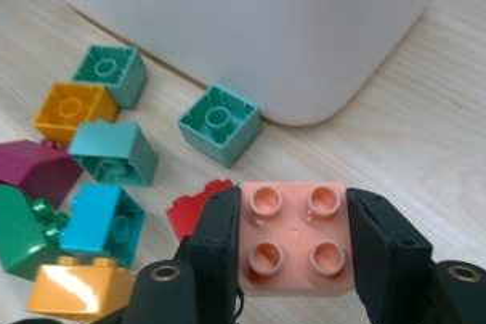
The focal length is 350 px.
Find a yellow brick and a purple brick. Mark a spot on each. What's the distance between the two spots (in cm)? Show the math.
Yellow brick: at (71, 111), depth ≈ 19.9 cm
Purple brick: at (26, 169), depth ≈ 16.5 cm
Offset across the image ≈ 3.5 cm
Depth offset = 19.9 − 16.5 = 3.4 cm
Distance = √(offset across the image² + depth offset²) = √(3.5² + 3.4²) = 4.9 cm
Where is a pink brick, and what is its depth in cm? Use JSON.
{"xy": [294, 239], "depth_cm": 9.8}
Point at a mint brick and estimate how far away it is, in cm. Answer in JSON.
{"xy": [218, 124], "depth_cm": 19.3}
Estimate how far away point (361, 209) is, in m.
0.090
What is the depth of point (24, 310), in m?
0.167
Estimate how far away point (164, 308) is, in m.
0.059
